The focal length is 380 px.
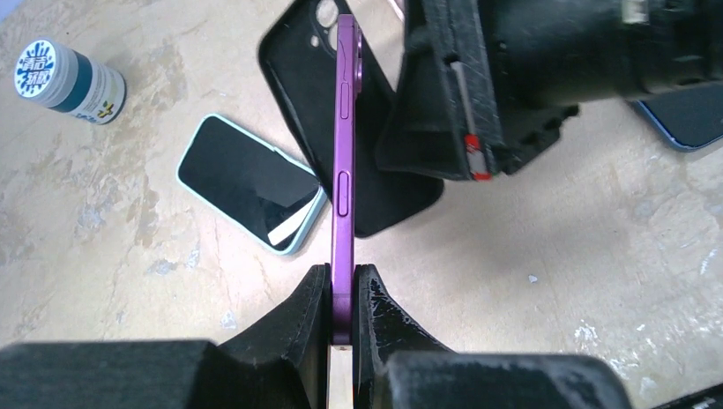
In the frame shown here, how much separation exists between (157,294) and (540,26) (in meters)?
0.383

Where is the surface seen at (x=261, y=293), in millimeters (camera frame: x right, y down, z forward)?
(-86, 77, 326)

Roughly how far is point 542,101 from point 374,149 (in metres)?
0.103

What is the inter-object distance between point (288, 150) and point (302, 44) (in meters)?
0.112

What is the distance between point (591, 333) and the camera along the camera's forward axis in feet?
0.783

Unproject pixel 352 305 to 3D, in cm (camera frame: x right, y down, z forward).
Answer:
(-0.3, 2.9, 10.8)

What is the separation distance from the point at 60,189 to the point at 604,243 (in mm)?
542

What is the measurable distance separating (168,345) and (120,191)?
440 millimetres

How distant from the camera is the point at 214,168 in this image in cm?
34.5

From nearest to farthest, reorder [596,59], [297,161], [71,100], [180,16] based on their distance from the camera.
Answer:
[596,59], [297,161], [71,100], [180,16]

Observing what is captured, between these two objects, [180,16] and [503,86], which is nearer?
[503,86]

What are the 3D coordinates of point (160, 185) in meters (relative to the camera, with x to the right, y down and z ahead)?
(-0.202, -0.019, 0.383)

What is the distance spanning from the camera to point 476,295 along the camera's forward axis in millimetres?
266

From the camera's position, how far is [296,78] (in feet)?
0.822

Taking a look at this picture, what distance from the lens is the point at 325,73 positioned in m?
0.237

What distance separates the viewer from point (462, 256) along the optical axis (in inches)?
10.74

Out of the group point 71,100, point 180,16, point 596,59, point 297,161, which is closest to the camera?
point 596,59

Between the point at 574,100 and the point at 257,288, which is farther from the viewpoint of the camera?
the point at 257,288

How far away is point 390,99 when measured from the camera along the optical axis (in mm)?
218

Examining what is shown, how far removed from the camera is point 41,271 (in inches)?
16.87

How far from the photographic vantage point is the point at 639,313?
9.10 inches

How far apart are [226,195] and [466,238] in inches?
8.22
